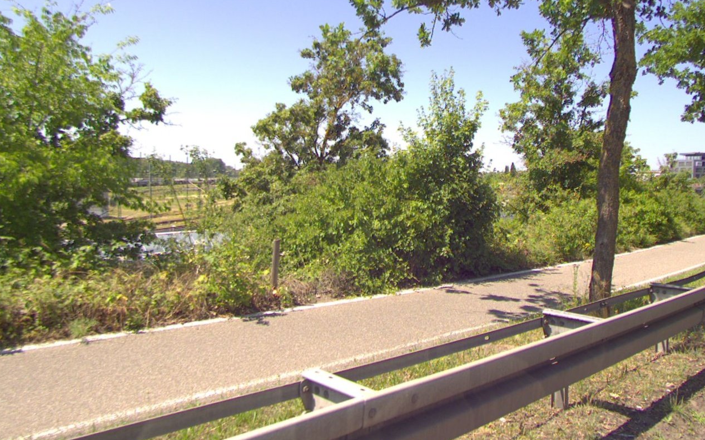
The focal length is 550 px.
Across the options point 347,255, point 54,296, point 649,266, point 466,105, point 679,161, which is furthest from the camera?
point 679,161

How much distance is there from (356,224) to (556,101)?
463 inches

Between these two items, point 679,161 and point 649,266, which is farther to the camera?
point 679,161

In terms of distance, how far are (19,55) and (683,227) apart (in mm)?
19687

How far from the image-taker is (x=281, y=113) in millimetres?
14711

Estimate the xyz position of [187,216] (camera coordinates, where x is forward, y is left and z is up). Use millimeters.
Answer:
(7540, 2244, 42)

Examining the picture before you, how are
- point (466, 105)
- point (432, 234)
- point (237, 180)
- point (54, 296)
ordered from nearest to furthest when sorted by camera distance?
point (54, 296) → point (432, 234) → point (466, 105) → point (237, 180)

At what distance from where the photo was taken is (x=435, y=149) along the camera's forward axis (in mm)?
8543

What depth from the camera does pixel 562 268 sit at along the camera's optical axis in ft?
33.7

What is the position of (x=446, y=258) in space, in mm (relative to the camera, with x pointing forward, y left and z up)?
(9251, -1579, -622)

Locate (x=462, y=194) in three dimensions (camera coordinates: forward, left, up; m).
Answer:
(8.75, -1.76, 0.39)

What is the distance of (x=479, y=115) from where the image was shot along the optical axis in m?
9.36

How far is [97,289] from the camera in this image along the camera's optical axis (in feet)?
17.2

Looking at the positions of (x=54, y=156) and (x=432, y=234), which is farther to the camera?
(x=432, y=234)

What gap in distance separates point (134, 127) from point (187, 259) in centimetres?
428

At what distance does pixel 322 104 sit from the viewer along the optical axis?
14616 millimetres

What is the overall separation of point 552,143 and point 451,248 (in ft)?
35.4

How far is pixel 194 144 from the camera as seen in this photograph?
297 inches

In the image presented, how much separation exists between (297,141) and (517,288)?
34.2 feet

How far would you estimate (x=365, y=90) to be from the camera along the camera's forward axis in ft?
53.5

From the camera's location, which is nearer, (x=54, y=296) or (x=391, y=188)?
(x=54, y=296)

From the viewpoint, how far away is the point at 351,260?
7397 millimetres

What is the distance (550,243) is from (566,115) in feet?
24.3
